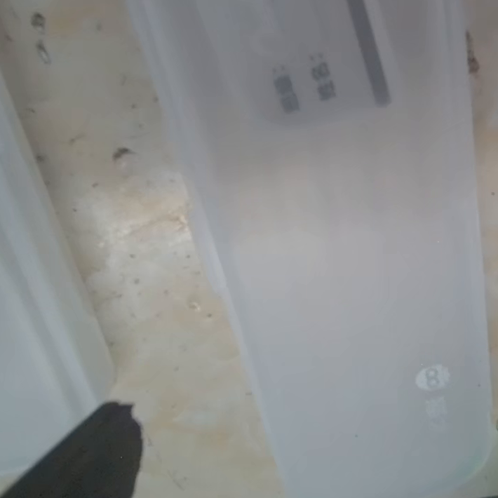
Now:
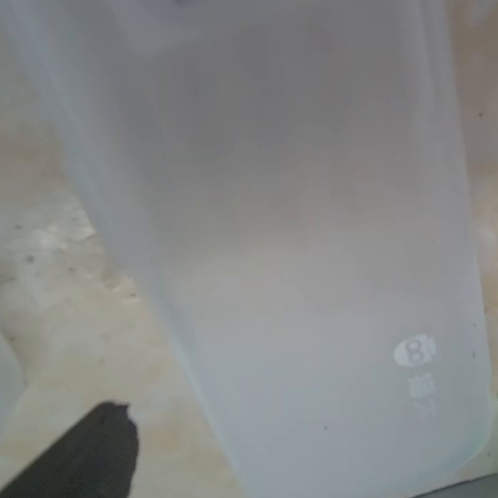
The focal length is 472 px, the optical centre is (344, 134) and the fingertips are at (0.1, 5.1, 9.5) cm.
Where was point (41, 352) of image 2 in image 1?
[130, 356]
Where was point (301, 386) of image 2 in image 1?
[333, 401]
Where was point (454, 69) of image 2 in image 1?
[474, 159]
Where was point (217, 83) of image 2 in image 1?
[299, 163]
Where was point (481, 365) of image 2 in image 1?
[484, 395]
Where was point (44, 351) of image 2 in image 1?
[133, 355]
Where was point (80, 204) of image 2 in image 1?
[185, 240]
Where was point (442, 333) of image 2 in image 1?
[454, 364]
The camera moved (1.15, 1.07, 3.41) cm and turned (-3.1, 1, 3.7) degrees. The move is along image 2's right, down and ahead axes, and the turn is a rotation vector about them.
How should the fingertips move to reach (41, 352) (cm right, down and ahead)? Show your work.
In image 1: (130, 356)
Lens distortion: small
Without the rotation = (130, 356) rotated by (3.1, -1, -3.7) degrees = (139, 340)
Shift in x = 139 − 41 = 98 px
Pixels from centre = 139 − 344 = -205 px
Depth = (focal length × move right − pixels from centre × move ahead) ÷ shift = (472 × 1.15 − (-205) × 3.41) ÷ 98 = (542.8 − (-699.05)) ÷ 98 = 1241.85 ÷ 98 = 12.7 cm
Right of the camera ≈ -8.2 cm
Down from the camera ≈ 5.5 cm
Offset = (right, down, depth) − fingertips = (-8.2, 5.5, 12.7) − (0.1, 5.1, 9.5) = (-8.3, 0.4, 3.2) cm
Between the fingers? no
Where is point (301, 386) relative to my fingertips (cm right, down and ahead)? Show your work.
In image 1: (333, 401)
Lens distortion: small
Without the rotation = (333, 401) rotated by (3.1, -1, -3.7) degrees = (341, 369)
Shift in x = 341 − 301 = 40 px
Pixels from centre = 341 − 344 = -3 px
Depth = (focal length × move right − pixels from centre × move ahead) ÷ shift = (472 × 1.15 − (-3) × 3.41) ÷ 40 = (542.8 − (-10.23)) ÷ 40 = 553.03 ÷ 40 = 13.8 cm
Right of the camera ≈ -1.3 cm
Down from the camera ≈ 6.8 cm
Offset = (right, down, depth) − fingertips = (-1.3, 6.8, 13.8) − (0.1, 5.1, 9.5) = (-1.4, 1.7, 4.3) cm
Between the fingers? no
